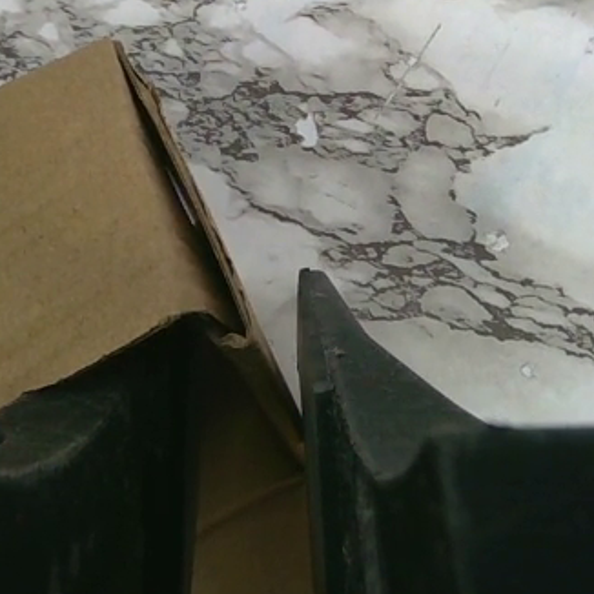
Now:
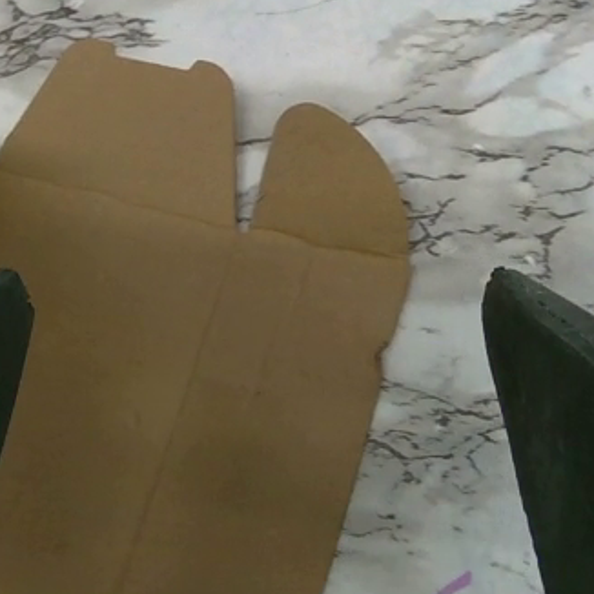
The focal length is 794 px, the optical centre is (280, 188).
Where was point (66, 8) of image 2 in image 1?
[478, 245]
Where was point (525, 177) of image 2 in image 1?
out of view
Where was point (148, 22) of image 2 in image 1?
out of view
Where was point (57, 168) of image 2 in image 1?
hidden
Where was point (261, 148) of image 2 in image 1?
out of view
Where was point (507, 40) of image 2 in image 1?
out of view
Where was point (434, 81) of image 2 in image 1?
out of view
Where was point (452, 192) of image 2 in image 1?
out of view
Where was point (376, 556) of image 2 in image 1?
out of view
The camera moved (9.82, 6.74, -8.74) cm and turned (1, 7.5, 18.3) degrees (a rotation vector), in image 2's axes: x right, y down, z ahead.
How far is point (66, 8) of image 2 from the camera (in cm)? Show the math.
Match in image 1: (478, 245)
Lens distortion: small
With the camera's turn undone = (478, 245) rotated by (-1, -7.5, -18.3) degrees = (382, 210)
Disparity in x = 382 − 66 = 316 px
Pixels from centre = 382 − 280 = 102 px
Depth = (focal length × move right − pixels from centre × move ahead) ÷ disparity = (794 × 9.82 − 102 × (-8.74)) ÷ 316 = (7797.08 − (-891.48)) ÷ 316 = 8688.56 ÷ 316 = 27.5 cm
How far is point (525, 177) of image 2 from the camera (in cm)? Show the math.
Match in image 1: out of view, so can't triangulate
Depth ≈ 21.8 cm
